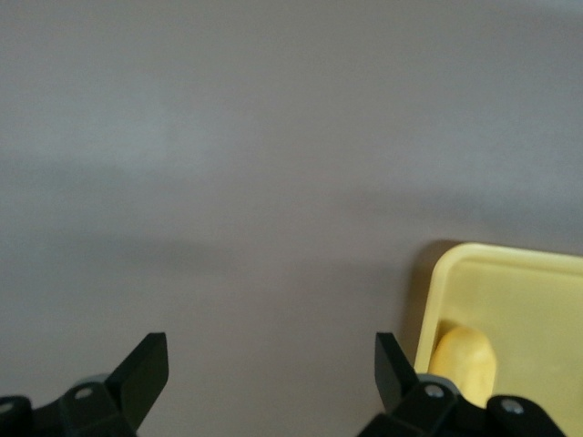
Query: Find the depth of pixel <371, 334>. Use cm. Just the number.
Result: 38.5
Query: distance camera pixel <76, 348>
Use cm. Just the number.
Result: 40.4
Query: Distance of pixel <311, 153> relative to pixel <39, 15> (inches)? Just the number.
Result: 12.4
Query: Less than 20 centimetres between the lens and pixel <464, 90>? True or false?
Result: False.
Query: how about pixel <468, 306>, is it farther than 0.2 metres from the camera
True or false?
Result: True.
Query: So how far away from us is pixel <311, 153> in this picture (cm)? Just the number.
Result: 36.4
